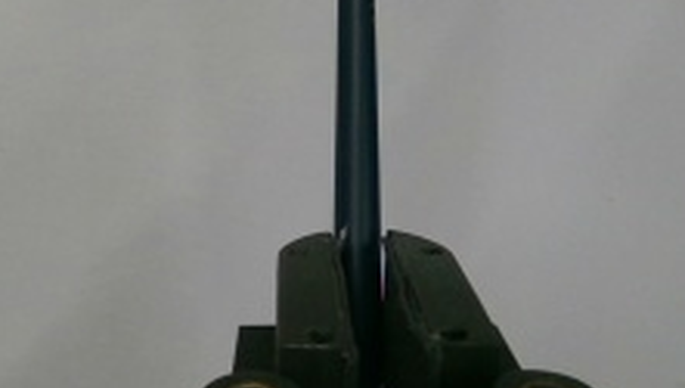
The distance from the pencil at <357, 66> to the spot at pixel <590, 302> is 4.6 in.
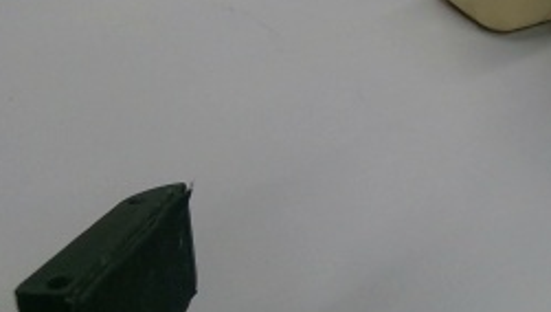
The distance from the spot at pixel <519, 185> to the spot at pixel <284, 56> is 6.2 in.
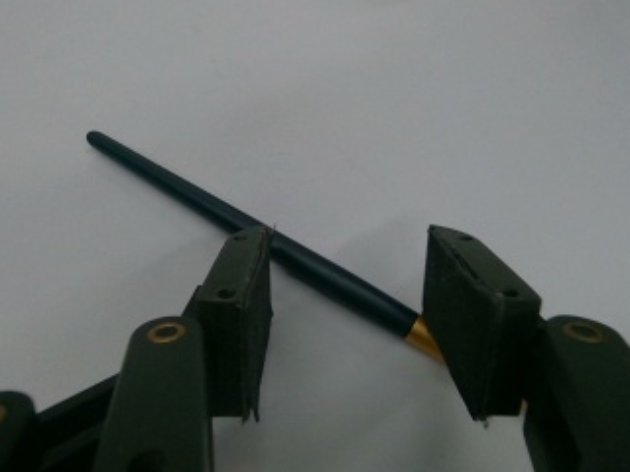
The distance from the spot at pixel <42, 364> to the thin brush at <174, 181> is 2.3 in.
